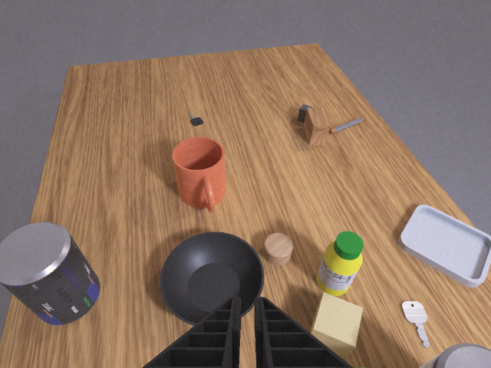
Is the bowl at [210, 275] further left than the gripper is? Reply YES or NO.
YES
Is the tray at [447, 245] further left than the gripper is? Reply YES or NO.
NO
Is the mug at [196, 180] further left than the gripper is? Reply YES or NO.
YES
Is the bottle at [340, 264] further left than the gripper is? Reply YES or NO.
NO
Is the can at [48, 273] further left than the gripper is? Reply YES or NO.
YES
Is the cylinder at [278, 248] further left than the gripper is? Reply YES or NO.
NO
